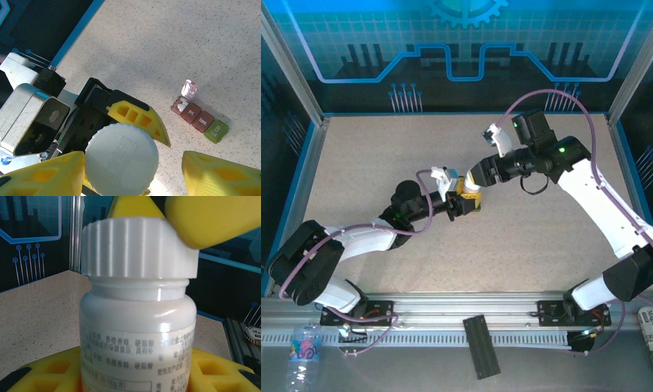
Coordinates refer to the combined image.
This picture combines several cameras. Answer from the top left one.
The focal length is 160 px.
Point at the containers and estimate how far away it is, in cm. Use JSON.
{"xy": [200, 118], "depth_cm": 31.7}
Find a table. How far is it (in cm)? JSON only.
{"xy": [171, 36], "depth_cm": 42.2}
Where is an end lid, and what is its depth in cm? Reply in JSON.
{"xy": [189, 87], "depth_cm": 32.3}
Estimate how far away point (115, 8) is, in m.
0.559
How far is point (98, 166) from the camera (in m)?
0.086
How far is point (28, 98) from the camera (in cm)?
9.7
